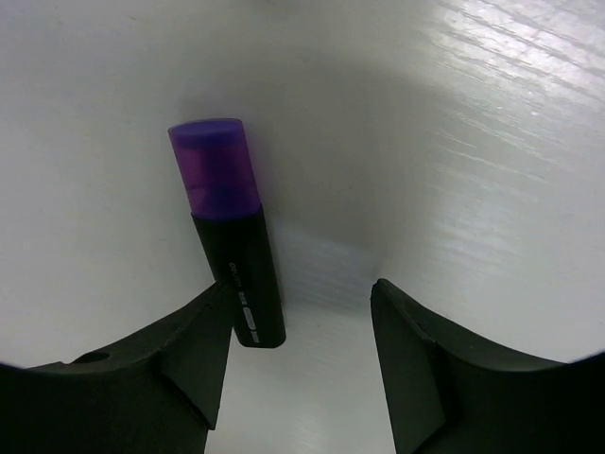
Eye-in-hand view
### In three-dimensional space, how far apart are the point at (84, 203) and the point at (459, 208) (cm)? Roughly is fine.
15 centimeters

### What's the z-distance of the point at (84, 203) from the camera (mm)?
159 millimeters

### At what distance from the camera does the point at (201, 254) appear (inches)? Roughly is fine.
6 inches

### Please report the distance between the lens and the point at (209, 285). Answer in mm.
171 millimeters

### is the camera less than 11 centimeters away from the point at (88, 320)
nope

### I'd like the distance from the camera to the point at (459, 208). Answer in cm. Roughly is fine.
13 centimeters

